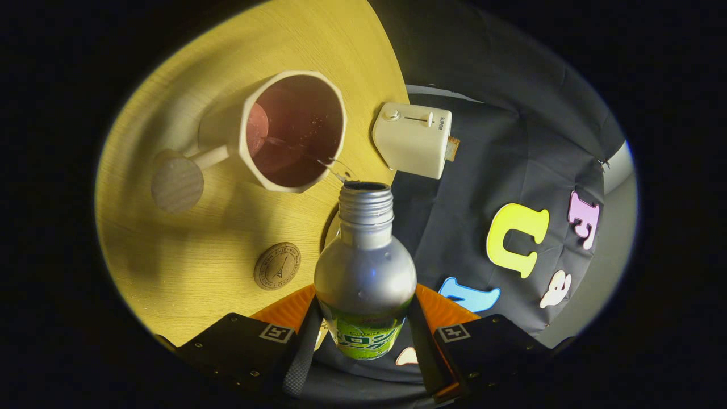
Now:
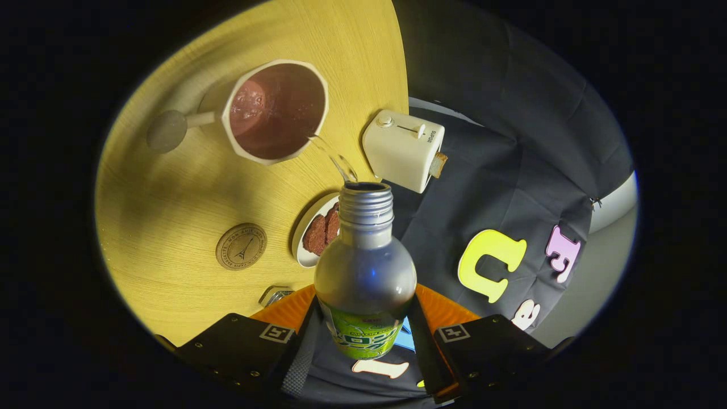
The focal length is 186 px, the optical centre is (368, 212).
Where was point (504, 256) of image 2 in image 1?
[529, 228]
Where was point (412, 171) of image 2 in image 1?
[427, 159]
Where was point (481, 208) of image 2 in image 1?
[499, 184]
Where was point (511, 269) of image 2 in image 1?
[538, 241]
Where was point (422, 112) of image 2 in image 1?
[421, 97]
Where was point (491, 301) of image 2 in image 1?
[523, 276]
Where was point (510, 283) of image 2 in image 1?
[539, 256]
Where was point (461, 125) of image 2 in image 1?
[462, 105]
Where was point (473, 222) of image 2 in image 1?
[494, 199]
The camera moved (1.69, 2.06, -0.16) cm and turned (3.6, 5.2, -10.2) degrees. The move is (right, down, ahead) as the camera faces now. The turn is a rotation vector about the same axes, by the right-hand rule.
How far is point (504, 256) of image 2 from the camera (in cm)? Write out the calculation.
Match in image 1: (529, 228)
Lens distortion: too large to triangulate
Estimated depth ≈ 58.1 cm
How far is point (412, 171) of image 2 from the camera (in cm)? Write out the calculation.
Match in image 1: (427, 159)
Lens distortion: too large to triangulate
Estimated depth ≈ 38.5 cm
